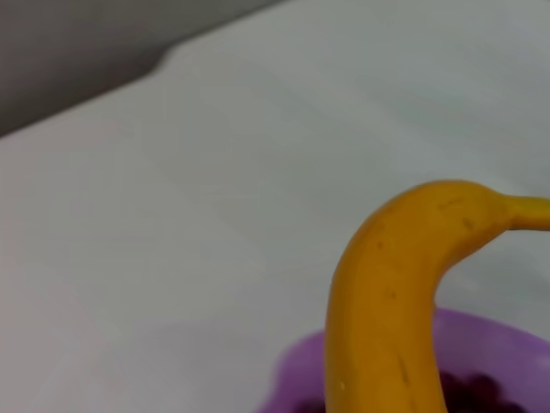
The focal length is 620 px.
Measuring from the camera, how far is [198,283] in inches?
16.44

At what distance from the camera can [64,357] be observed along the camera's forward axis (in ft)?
1.24

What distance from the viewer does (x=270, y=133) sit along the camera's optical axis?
0.52 meters

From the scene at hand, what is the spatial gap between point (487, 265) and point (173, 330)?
0.704 feet

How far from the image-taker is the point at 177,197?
468mm

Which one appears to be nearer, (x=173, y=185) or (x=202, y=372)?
(x=202, y=372)

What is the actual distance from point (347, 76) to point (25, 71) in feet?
0.91

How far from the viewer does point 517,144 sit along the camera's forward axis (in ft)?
1.70

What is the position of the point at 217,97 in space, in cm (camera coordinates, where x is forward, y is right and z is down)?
(54.8, -5.1, -9.6)

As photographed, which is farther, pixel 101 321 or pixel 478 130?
pixel 478 130

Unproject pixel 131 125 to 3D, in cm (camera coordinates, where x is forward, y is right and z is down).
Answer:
(51.8, -11.9, -6.7)

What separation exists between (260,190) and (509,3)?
0.38 meters

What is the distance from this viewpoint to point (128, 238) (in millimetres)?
439

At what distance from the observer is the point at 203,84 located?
0.56 metres

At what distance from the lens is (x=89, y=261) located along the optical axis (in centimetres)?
42.4

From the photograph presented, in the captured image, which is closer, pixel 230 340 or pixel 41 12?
pixel 230 340

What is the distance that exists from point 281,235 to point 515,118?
0.786ft

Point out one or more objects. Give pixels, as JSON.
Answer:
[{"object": "banana", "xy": [394, 314]}, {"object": "plate", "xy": [512, 345]}]
